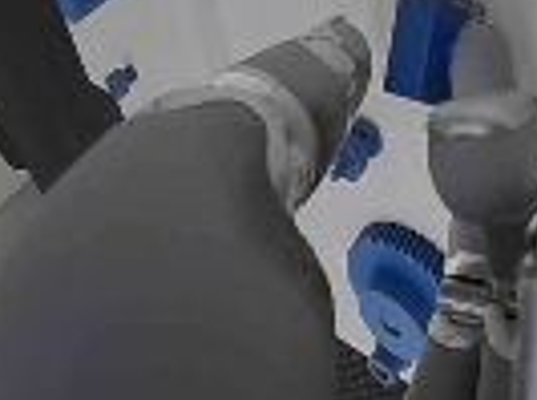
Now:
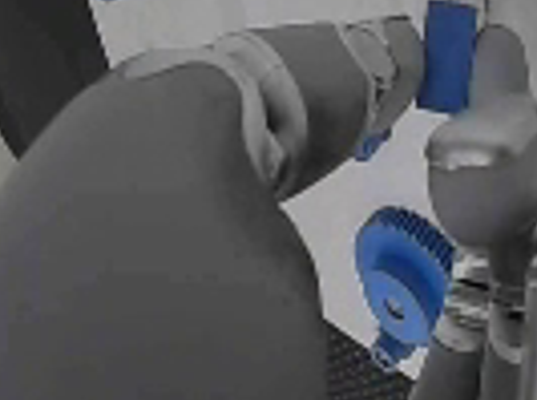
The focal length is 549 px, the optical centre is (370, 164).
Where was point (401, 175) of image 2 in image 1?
[392, 192]
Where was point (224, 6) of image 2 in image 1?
[199, 21]
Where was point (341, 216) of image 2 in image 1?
[332, 229]
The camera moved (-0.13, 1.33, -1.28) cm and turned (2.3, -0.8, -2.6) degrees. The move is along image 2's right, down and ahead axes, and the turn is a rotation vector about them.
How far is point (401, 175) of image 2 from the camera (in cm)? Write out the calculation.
In image 1: (392, 192)
Lens distortion: too large to triangulate
Estimated depth ≈ 21.7 cm
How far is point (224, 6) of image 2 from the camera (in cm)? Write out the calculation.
In image 1: (199, 21)
Lens distortion: too large to triangulate
Estimated depth ≈ 22.4 cm
